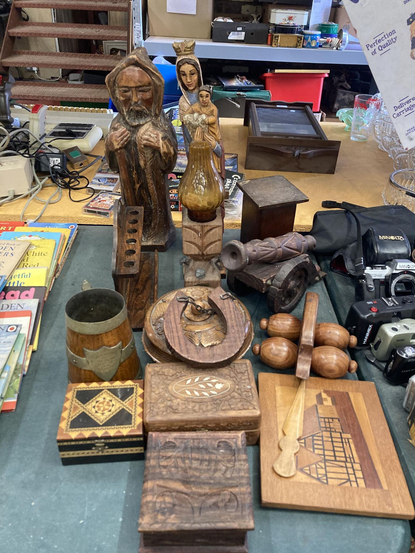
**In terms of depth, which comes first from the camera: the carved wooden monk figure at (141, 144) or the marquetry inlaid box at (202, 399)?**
The marquetry inlaid box

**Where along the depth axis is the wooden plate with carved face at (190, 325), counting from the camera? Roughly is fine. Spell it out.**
Thirty-seven inches

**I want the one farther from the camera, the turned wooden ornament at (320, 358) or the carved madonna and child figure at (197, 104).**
The carved madonna and child figure

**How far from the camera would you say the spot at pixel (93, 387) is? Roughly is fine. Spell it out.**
Thirty-four inches

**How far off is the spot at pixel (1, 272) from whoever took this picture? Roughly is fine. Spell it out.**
Forty-three inches

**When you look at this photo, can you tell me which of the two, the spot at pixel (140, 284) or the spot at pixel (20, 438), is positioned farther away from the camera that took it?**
The spot at pixel (140, 284)

